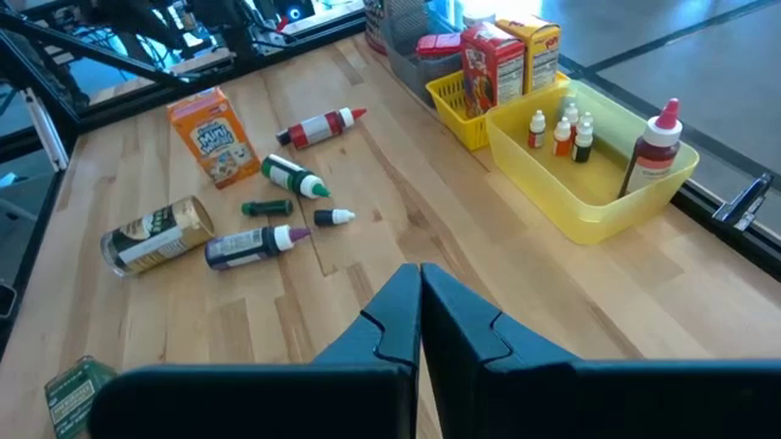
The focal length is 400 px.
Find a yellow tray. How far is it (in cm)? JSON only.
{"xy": [574, 199], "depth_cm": 35.2}
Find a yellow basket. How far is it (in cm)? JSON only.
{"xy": [446, 89], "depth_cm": 54.3}
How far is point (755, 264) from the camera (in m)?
0.34
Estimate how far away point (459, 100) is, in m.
0.56
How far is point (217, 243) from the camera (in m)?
0.44
